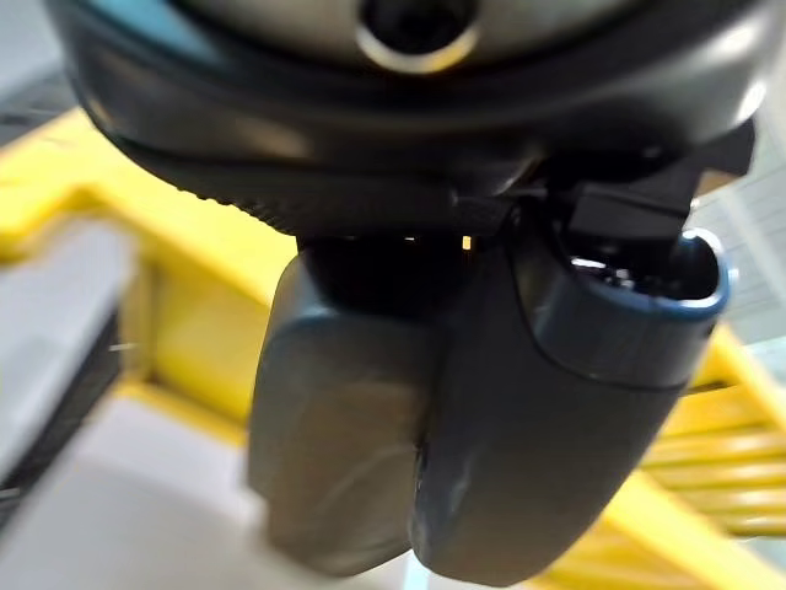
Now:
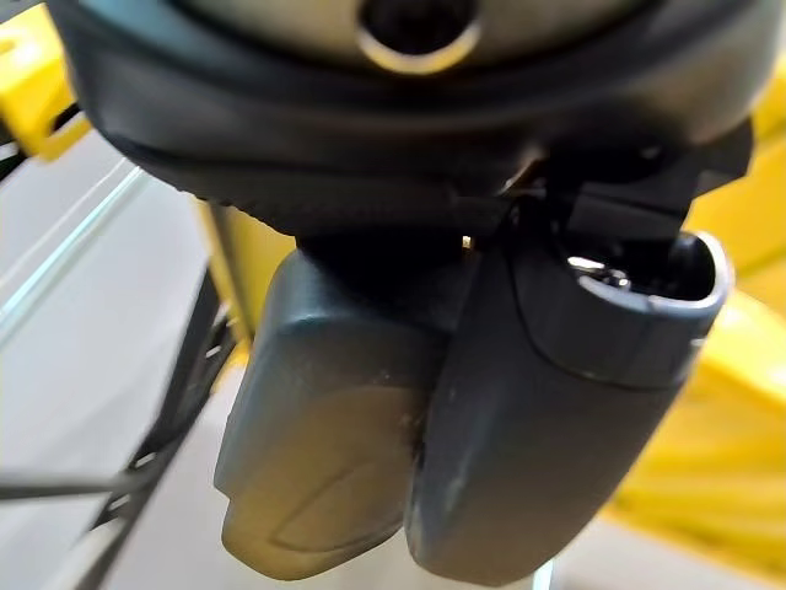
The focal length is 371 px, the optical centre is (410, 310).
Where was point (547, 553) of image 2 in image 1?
on the gripper
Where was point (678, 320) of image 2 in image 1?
on the gripper
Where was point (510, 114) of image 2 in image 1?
on the gripper
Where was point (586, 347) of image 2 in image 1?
on the gripper
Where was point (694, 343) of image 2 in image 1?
on the gripper
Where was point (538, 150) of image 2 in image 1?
on the gripper
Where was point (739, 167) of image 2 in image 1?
on the gripper
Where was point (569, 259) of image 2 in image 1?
on the gripper
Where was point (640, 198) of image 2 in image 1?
on the gripper
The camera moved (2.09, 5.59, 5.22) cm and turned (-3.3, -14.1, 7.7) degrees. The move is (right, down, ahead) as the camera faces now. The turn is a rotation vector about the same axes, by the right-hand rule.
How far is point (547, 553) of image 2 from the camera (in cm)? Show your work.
In image 1: it moves with the camera, so can't triangulate
Estimated depth ~ 8.3 cm
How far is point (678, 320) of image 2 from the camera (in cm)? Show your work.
In image 1: it moves with the camera, so can't triangulate
Estimated depth ~ 5.3 cm
